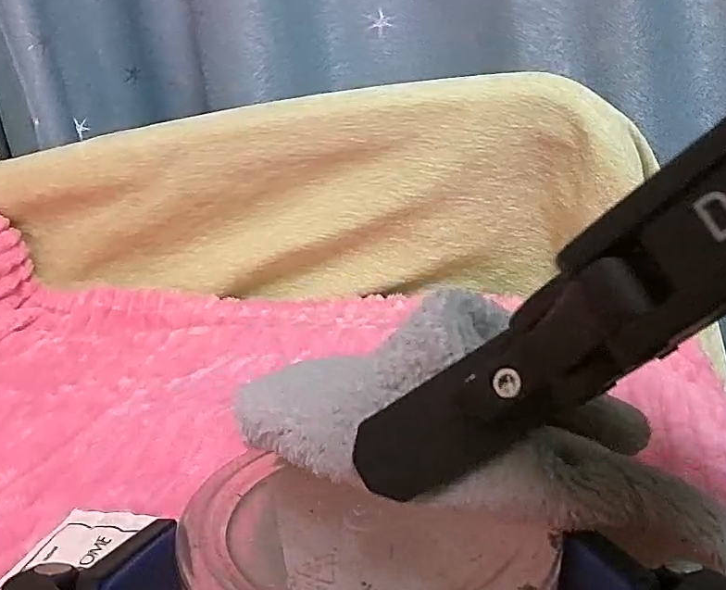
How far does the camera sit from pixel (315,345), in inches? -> approx. 17.3 in
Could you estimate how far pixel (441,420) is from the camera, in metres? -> approx. 0.128 m
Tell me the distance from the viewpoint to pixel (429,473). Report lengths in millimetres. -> approx. 128 mm
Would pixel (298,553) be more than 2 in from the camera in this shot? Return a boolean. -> true
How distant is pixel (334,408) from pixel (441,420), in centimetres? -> approx. 3.2 cm
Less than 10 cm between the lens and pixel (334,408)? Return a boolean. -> false
